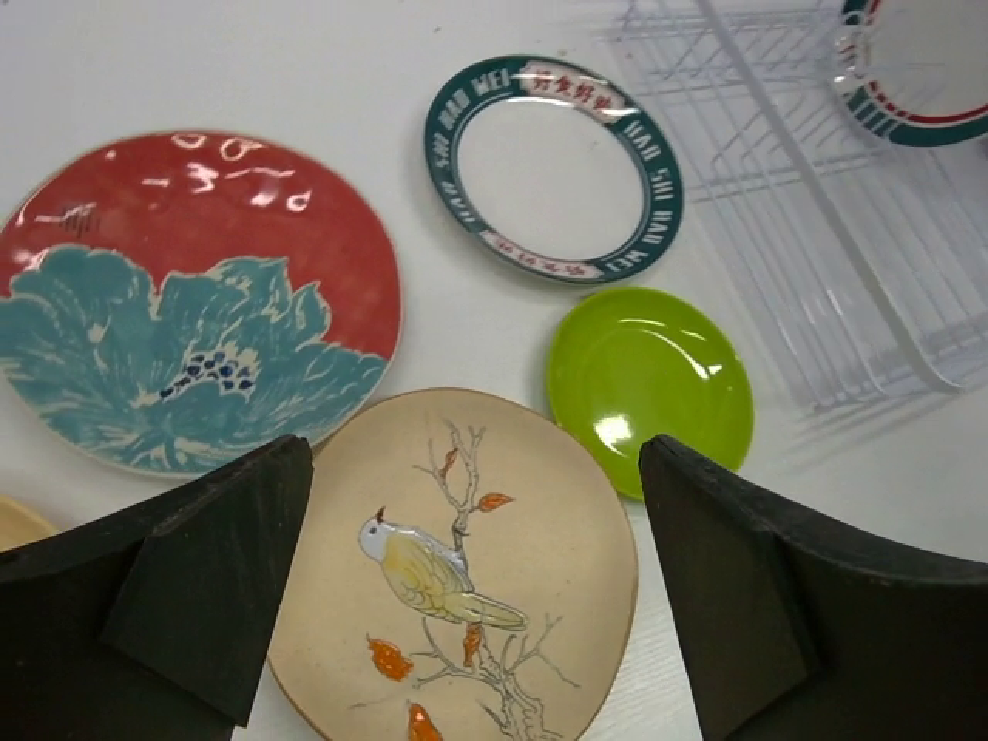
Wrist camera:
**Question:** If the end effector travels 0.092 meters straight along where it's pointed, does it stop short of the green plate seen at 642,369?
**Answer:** yes

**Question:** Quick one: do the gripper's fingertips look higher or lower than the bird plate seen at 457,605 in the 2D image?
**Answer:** higher

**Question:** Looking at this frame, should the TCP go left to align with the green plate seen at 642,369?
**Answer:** no

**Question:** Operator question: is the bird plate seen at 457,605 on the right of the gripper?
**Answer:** no

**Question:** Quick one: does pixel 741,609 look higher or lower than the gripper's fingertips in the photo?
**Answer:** lower

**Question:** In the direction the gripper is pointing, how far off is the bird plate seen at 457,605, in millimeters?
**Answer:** about 29 millimeters

